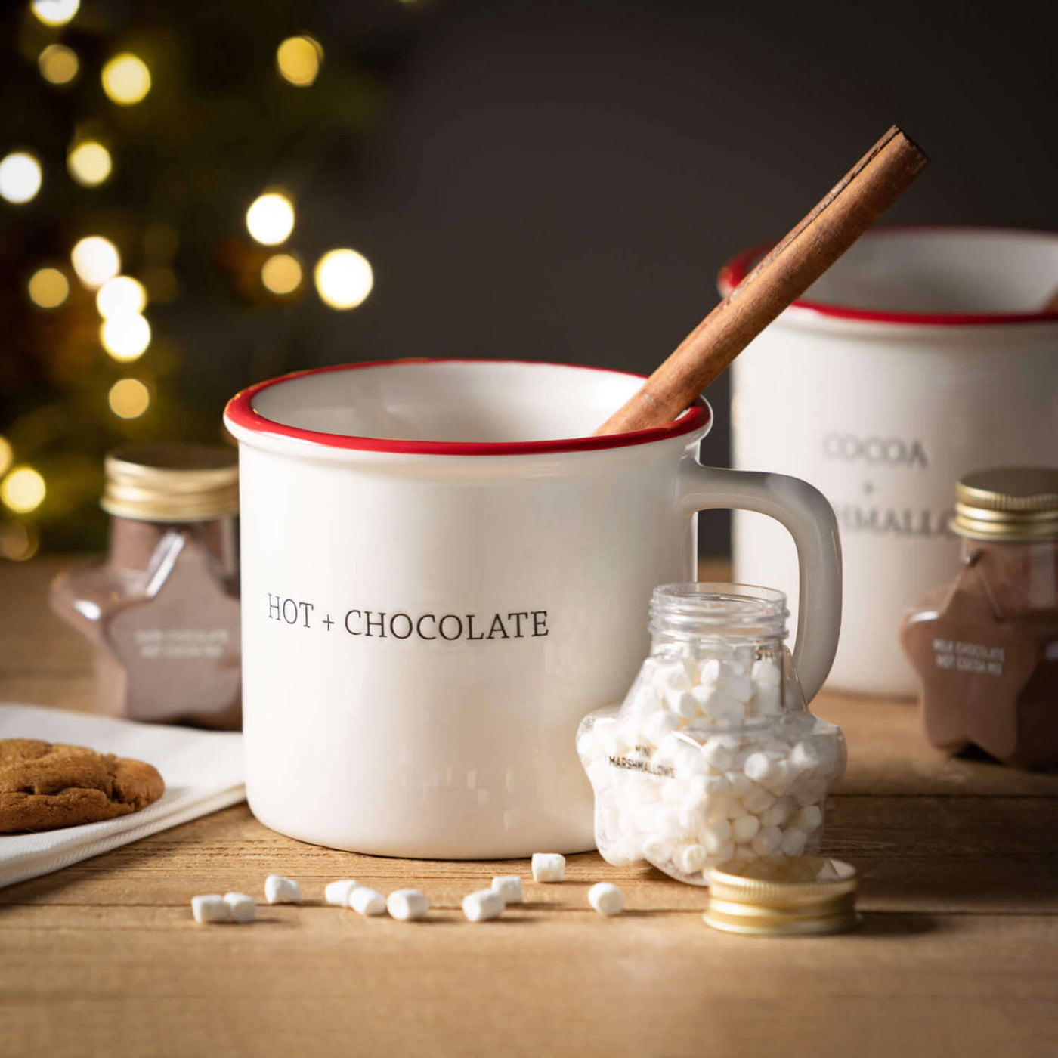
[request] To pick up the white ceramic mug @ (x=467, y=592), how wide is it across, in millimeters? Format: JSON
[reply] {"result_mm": 114}
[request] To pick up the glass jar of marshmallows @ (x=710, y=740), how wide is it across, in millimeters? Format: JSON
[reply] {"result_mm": 53}
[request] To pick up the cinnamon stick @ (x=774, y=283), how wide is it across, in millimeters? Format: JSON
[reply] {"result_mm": 10}
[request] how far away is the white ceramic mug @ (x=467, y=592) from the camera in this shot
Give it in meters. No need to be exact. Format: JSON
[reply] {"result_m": 0.51}
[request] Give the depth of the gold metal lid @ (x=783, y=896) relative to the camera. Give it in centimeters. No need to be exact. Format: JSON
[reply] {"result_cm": 49}
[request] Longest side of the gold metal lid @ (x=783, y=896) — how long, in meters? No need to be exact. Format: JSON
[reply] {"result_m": 0.03}
